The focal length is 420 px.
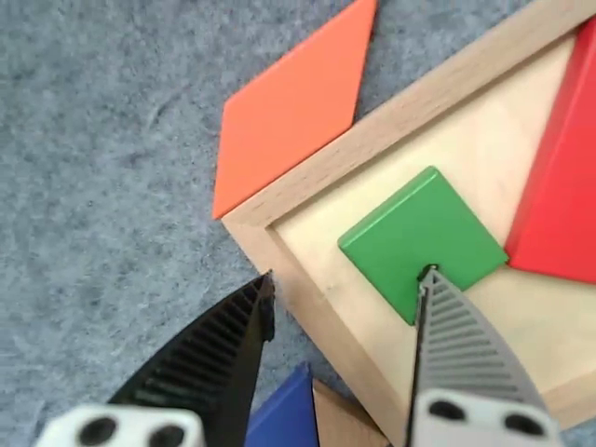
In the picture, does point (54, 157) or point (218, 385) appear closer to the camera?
point (218, 385)

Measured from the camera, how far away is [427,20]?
11.2cm

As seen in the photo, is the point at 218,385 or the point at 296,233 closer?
the point at 218,385

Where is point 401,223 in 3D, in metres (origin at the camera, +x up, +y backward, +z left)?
(0.000, -0.118, -0.029)

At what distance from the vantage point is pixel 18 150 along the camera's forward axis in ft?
0.43

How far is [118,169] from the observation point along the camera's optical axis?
0.13 metres

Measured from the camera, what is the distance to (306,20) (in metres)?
0.11

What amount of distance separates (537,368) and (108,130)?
0.16 meters

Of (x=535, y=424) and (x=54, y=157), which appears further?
(x=54, y=157)

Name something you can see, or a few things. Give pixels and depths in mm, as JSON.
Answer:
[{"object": "orange parallelogram", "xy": [288, 101], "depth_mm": 112}]

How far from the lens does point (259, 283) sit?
117mm

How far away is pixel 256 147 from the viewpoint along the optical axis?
0.383 ft

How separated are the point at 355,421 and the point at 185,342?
0.252ft

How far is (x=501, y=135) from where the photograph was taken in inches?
4.63

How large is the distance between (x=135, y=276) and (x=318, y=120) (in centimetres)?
8.0

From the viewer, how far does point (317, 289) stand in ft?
0.44

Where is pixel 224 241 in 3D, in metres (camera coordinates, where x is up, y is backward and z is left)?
(-0.006, -0.135, 0.023)
